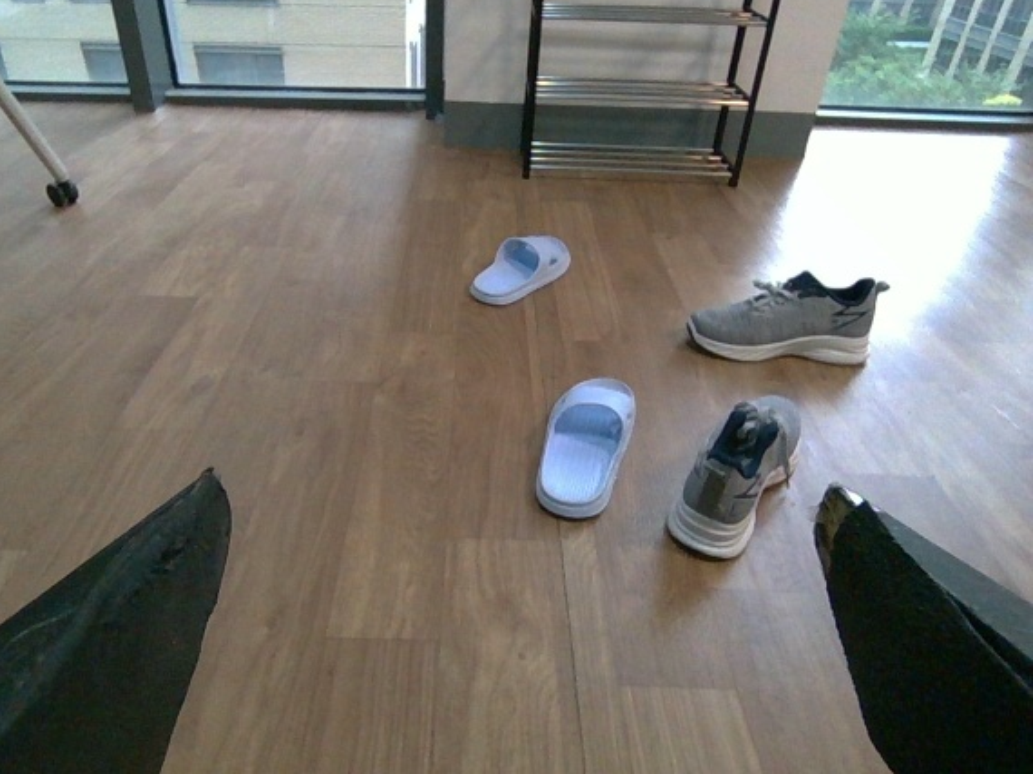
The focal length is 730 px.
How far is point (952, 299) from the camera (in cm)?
119.6
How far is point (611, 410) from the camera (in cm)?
84.4
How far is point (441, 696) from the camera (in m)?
0.61
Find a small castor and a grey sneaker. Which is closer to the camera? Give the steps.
Small castor: pixel (64, 193), depth ≈ 148.9 cm
Grey sneaker: pixel (801, 319), depth ≈ 100.8 cm
Depths: 100.8 < 148.9
Answer: grey sneaker
